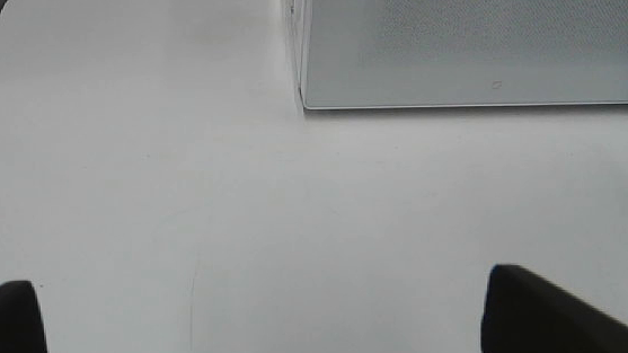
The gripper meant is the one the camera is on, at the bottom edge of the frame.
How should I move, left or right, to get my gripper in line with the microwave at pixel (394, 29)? right
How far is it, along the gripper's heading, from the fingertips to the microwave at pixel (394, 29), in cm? 38.3
